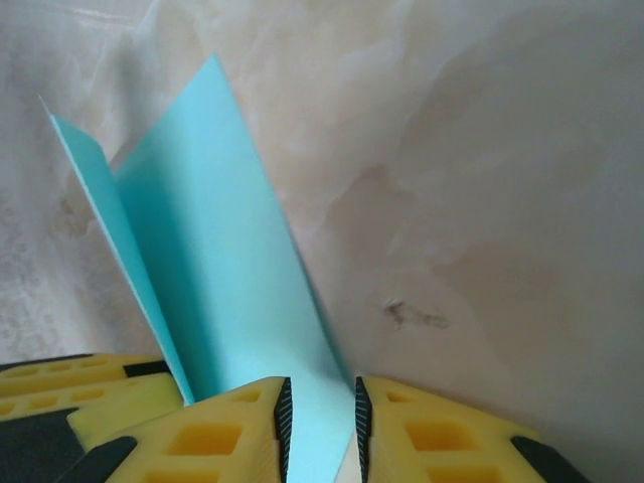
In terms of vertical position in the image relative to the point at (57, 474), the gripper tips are further up.
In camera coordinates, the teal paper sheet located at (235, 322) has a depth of 0.123 metres.
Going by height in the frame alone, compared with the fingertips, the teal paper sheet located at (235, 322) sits higher.
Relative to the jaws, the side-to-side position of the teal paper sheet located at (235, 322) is 0.027 metres left.
